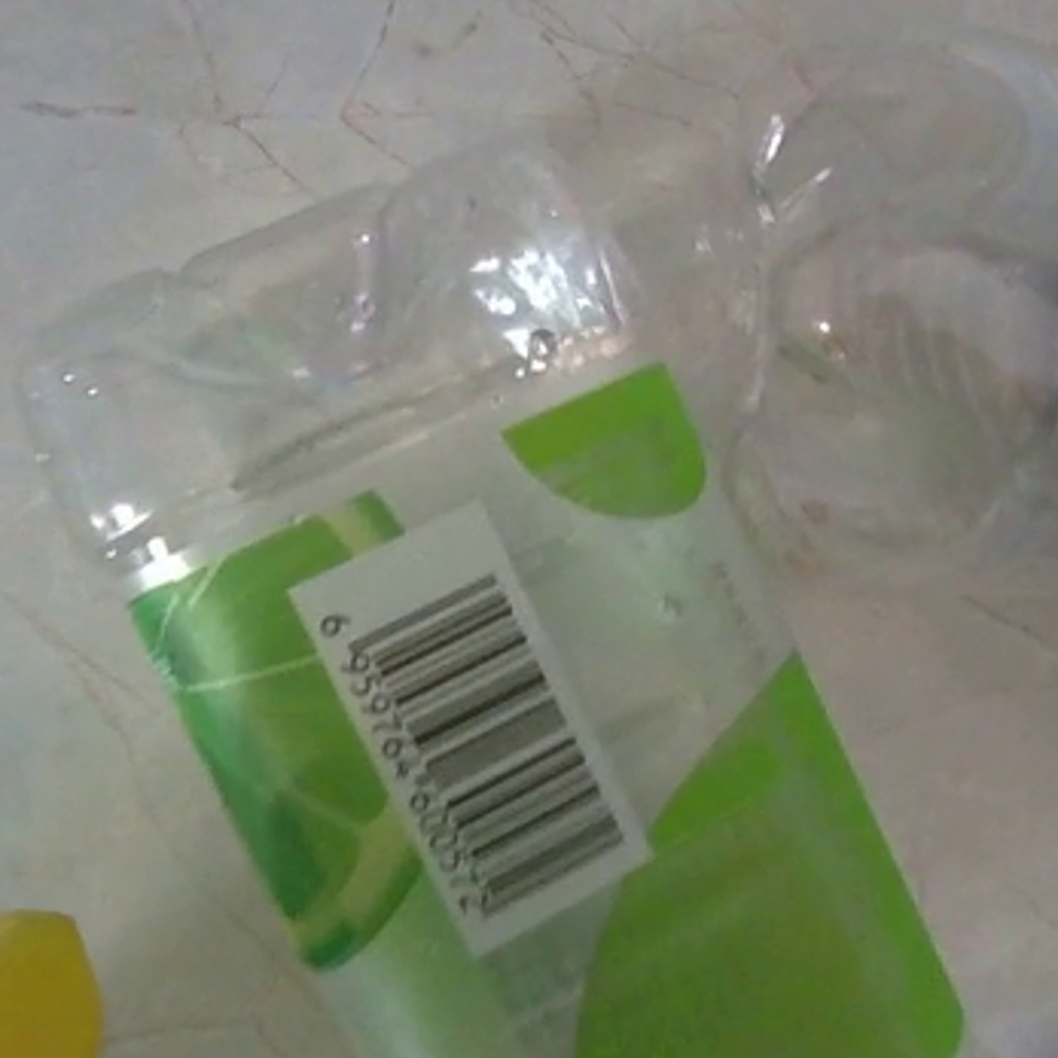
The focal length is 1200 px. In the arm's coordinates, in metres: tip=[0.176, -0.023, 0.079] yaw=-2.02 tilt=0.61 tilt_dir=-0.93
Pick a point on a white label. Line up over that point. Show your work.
White label: pixel (437, 654)
Going straight down, the gripper lands at: (659, 947)
Offset right in the image ~ -0.019 m
Offset up in the image ~ 0.025 m
Image right, in the arm's axes = (cos(yaw), sin(yaw)) = (cos(-2.02), sin(-2.02)) = (-0.434, -0.901)
Image up, in the arm's axes = (-sin(yaw), cos(yaw)) = (0.901, -0.434)
Move = offset right * image right + offset up * image up = -0.019 * (-0.434, -0.901) + 0.025 * (0.901, -0.434) = (0.031, 0.006) m
Target = tip + move = (0.176, -0.023) + (0.031, 0.006) = (0.207, -0.017) m
Length of the move = sqrt(0.031**2 + 0.006**2) = 0.032 m
Lined up already (within 0.02 m)? 0.032 >= 0.02, so no
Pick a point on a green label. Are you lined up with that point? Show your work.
Green label: pixel (266, 724)
Going straight down, the gripper lands at: (659, 947)
Offset right in the image ~ -0.032 m
Offset up in the image ~ 0.019 m
Image right, in the arm's axes = (cos(yaw), sin(yaw)) = (cos(-2.02), sin(-2.02)) = (-0.434, -0.901)
Image up, in the arm's axes = (-sin(yaw), cos(yaw)) = (0.901, -0.434)
Move = offset right * image right + offset up * image up = -0.032 * (-0.434, -0.901) + 0.019 * (0.901, -0.434) = (0.031, 0.021) m
Target = tip + move = (0.176, -0.023) + (0.031, 0.021) = (0.207, -0.002) m
Length of the move = sqrt(0.031**2 + 0.021**2) = 0.037 m
Lined up (within 0.02 m)? 0.037 >= 0.02, so no
